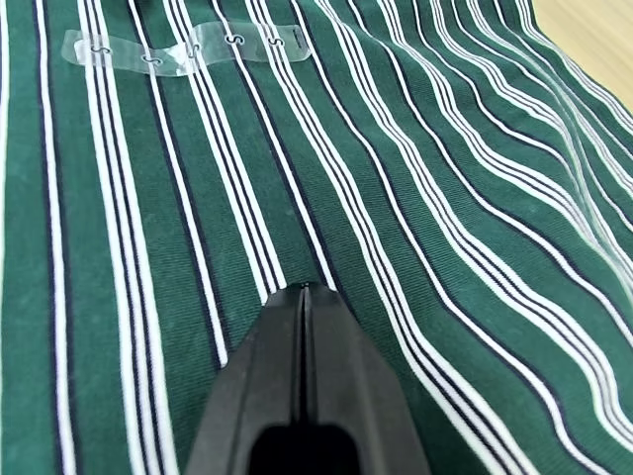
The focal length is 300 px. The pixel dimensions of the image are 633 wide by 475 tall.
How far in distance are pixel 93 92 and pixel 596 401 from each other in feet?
0.723

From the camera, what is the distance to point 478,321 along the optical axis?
0.109 metres

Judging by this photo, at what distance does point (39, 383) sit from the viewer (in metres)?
0.083

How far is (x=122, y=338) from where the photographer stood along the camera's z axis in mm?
90

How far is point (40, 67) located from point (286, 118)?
10.3cm

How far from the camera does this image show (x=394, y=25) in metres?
0.186

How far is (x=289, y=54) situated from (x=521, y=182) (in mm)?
131

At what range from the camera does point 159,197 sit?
109mm

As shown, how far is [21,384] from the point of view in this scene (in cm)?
8.2

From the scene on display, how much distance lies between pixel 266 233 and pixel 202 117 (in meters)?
0.062

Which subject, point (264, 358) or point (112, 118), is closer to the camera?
point (264, 358)

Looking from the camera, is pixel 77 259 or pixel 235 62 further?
pixel 235 62

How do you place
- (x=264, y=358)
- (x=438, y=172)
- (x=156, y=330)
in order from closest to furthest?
(x=264, y=358) → (x=156, y=330) → (x=438, y=172)

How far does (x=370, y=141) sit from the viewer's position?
0.141 m

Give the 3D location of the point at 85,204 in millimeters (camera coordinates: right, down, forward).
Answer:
(-79, -17, 103)

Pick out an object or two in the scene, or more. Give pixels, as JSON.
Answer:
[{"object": "clear sticker strip", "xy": [189, 55]}]

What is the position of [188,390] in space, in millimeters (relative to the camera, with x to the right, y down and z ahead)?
(-37, 40, 88)

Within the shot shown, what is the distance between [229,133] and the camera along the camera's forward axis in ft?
0.420
